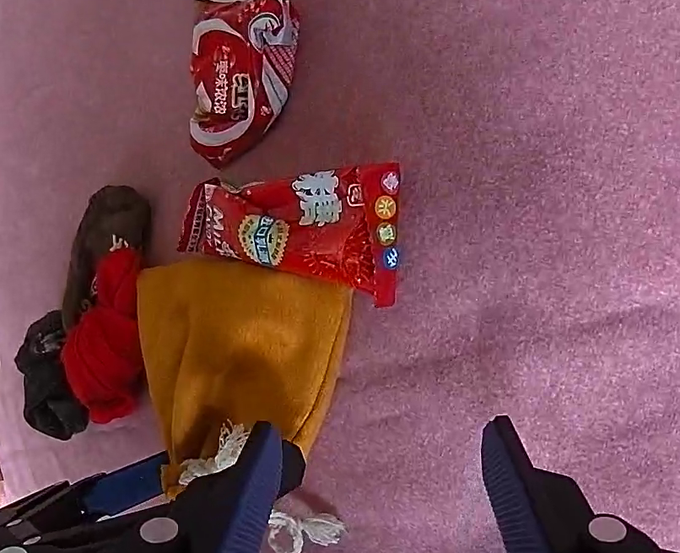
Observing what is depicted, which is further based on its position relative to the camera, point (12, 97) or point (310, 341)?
point (12, 97)

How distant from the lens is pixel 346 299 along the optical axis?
0.200 metres

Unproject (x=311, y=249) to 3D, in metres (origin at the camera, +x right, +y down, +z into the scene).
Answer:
(-0.010, -0.010, 0.189)

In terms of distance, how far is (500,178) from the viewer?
17.0 cm

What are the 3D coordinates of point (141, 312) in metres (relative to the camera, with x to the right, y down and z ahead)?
(-0.102, 0.018, 0.253)

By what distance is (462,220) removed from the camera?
0.581 ft

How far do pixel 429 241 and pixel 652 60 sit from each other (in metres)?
0.103

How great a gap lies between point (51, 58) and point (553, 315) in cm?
47.7

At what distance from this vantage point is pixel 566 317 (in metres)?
0.156

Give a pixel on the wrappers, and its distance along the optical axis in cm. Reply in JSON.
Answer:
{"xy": [236, 73], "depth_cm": 21.3}

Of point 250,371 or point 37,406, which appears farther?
point 37,406

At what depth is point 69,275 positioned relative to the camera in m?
0.292

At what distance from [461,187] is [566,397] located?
80 millimetres

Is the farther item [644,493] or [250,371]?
[250,371]

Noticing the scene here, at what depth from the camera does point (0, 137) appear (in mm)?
470

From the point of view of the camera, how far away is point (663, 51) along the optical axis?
138 millimetres

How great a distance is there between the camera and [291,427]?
19.9cm

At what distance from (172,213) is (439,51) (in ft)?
0.542
